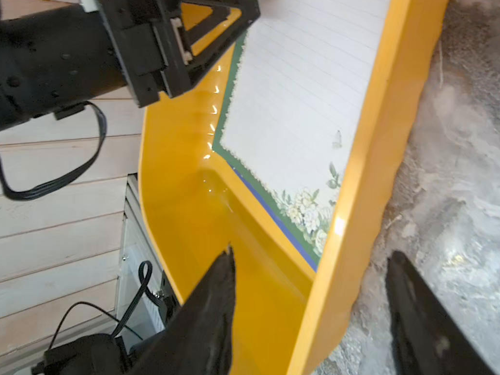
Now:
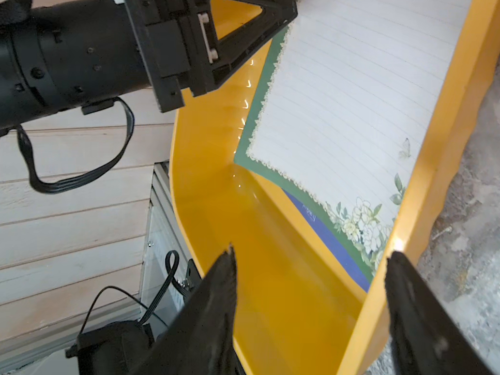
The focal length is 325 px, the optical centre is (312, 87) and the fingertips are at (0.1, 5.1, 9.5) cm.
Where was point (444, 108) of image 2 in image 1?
[371, 103]
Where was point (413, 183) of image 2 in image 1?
[347, 171]
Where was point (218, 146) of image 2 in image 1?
[187, 153]
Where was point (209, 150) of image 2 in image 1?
[178, 156]
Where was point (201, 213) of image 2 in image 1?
[171, 219]
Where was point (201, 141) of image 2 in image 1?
[170, 148]
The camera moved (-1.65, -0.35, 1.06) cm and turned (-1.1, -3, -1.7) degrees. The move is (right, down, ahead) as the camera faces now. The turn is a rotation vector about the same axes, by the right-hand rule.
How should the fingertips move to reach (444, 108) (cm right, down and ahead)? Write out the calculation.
Same point in image 1: (371, 103)
Lens distortion: small
Without the rotation = (371, 103) rotated by (1.1, 3, 1.7) degrees = (388, 99)
Parallax in x = 388 - 444 = -56 px
Pixels from centre = 388 - 312 = 76 px
Depth = (focal length · move right - pixels from centre · move ahead) / parallax = (325 · (-1.65) - 76 · 1.06) / (-56) = (-536.25 - 80.56) / (-56) = -616.81 / (-56) = 11.0 cm
Right of the camera = (x - centre x) · depth / focal length = (444 - 312) · 11.0 / 325 = 4.5 cm
Down from the camera = (y - centre y) · depth / focal length = (108 - 87) · 11.0 / 325 = 0.7 cm
From the fingertips = (right, down, depth) - fingertips = (4.5, 0.7, 11.0) - (0.1, 5.1, 9.5) = (4.4, -4.4, 1.5) cm
Between the fingers? no
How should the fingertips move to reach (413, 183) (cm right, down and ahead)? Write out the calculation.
Same point in image 1: (347, 171)
Lens distortion: small
Without the rotation = (347, 171) rotated by (1.1, 3, 1.7) degrees = (362, 166)
Parallax in x = 362 - 413 = -51 px
Pixels from centre = 362 - 312 = 50 px
Depth = (focal length · move right - pixels from centre · move ahead) / parallax = (325 · (-1.65) - 50 · 1.06) / (-51) = (-536.25 - 53) / (-51) = -589.25 / (-51) = 11.6 cm
Right of the camera ≈ 3.6 cm
Down from the camera ≈ 3.2 cm
From the fingertips = (right, down, depth) - fingertips = (3.6, 3.2, 11.6) - (0.1, 5.1, 9.5) = (3.5, -1.9, 2.1) cm
Between the fingers? no
